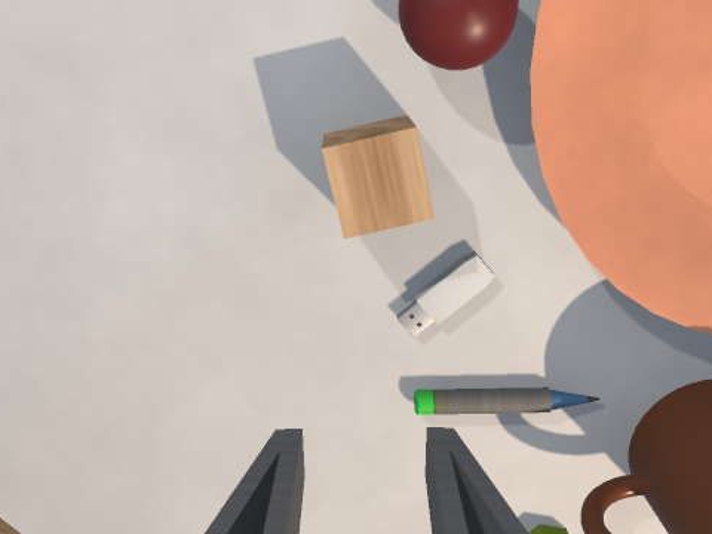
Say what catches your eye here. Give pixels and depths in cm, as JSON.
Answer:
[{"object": "block", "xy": [377, 175], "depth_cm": 24.9}, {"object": "marker", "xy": [494, 401], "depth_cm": 31.1}, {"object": "USB stick", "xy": [447, 292], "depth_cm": 29.6}, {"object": "plate", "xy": [699, 155], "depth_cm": 28.1}, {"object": "ball", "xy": [457, 30], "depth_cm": 22.7}]

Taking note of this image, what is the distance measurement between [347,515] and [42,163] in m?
0.22

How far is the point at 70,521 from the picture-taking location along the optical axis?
1.118ft

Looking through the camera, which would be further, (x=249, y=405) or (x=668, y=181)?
(x=249, y=405)

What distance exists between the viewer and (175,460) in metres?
0.33

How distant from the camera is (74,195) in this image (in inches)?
11.22

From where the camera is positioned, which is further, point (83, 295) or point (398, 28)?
point (83, 295)

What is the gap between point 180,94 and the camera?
272 mm

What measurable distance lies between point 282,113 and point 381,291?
88 millimetres

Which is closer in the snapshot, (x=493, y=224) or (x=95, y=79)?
(x=95, y=79)

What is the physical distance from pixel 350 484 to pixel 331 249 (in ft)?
0.40

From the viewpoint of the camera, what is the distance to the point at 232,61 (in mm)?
268

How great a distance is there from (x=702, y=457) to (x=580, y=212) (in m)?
0.12

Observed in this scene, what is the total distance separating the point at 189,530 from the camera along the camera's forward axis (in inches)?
13.56

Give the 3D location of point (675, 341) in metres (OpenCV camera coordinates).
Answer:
(0.149, 0.035, 0.315)

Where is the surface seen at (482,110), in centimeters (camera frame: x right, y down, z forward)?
(5.2, -6.4, 27.7)

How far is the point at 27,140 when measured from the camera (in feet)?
0.91

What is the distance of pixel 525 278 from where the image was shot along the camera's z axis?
0.30 meters
